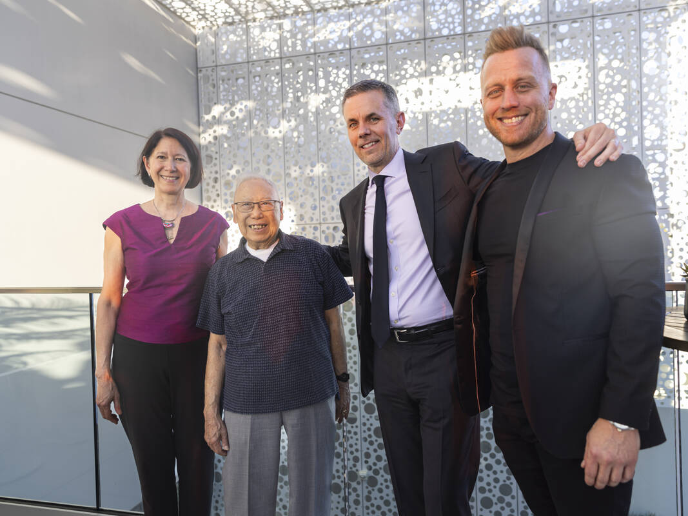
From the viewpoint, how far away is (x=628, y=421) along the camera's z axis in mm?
1109

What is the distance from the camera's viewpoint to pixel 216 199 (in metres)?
7.04

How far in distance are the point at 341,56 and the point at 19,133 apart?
12.7ft

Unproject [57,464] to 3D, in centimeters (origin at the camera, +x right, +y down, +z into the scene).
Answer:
(-186, 134, 315)

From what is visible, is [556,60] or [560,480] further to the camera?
[556,60]

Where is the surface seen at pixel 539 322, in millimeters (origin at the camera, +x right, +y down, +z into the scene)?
(511, 169, 1243)

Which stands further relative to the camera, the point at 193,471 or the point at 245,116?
the point at 245,116

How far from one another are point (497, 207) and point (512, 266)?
19 centimetres

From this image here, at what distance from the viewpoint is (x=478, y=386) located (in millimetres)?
1523

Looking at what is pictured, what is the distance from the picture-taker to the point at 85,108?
4996 millimetres

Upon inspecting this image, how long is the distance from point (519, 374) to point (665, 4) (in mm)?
6091

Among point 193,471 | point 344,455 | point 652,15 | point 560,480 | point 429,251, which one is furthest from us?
point 652,15

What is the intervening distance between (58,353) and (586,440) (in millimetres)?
3191

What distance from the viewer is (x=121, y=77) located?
18.1 ft

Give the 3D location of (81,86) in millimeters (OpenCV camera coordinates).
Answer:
(-2684, -1752, 4938)

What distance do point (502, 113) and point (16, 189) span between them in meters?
4.34

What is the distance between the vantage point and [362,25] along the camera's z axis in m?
6.29

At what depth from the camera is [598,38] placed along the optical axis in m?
5.58

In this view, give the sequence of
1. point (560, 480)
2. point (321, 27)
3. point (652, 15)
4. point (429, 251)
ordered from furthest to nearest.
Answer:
point (321, 27) > point (652, 15) > point (429, 251) > point (560, 480)

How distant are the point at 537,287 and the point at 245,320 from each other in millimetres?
1053

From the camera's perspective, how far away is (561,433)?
123cm

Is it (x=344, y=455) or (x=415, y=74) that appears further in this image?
(x=415, y=74)

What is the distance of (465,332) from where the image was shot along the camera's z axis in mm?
1518
